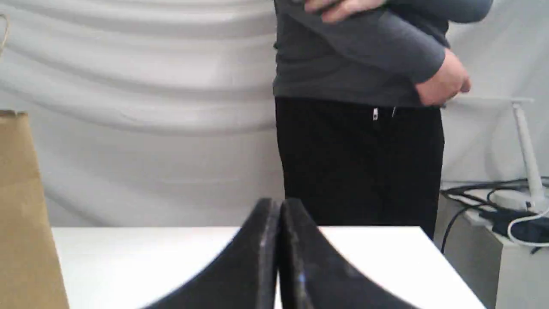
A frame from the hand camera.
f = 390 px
The photo places point x=312, y=204 at a depth of 857 millimeters.
The vector from point x=153, y=92 to point x=12, y=118 has a length of 741 millimeters.
The Euclidean distance from point x=483, y=161 to point x=321, y=258 measures 1323 millimeters.
The photo places point x=321, y=258 at a depth of 80 millimeters.
The depth of point x=12, y=118 is 286 millimeters.
Relative to the camera, point x=483, y=161 sits at a depth of 1238 millimeters.
The camera depth at point x=297, y=211 is 105 millimeters.
The Euclidean distance from point x=312, y=204 to point x=270, y=194 measures 283 millimeters.
